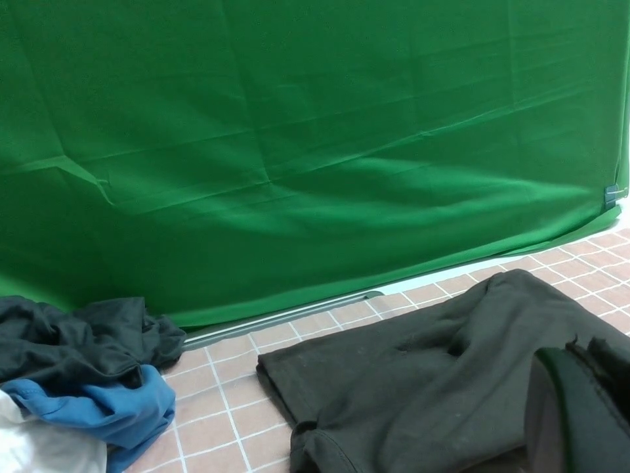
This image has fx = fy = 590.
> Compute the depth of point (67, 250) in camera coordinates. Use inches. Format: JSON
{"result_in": 24.2}
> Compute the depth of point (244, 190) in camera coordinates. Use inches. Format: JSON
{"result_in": 25.7}
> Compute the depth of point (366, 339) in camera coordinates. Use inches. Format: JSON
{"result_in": 24.2}
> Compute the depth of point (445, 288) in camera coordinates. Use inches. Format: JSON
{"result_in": 28.3}
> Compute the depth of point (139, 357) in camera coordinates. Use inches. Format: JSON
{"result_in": 21.8}
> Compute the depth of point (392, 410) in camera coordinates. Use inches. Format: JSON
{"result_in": 19.5}
